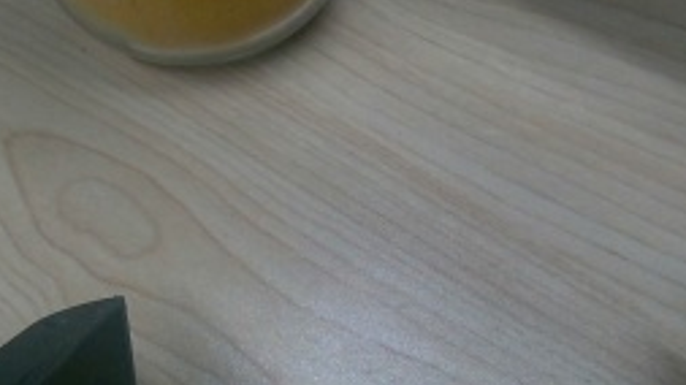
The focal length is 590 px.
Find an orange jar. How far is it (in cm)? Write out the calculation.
Location: (193, 1)
Edge pixels: (66, 10), (321, 10)
Size in the image = 321 - 66 = 255 px
Actual size ≈ 5.0 cm
Depth = focal length * actual size / size in the image = 590 * 5.0 / 255 = 11.6 cm
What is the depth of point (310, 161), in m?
0.116
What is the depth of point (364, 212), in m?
0.110
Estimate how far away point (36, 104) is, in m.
0.123
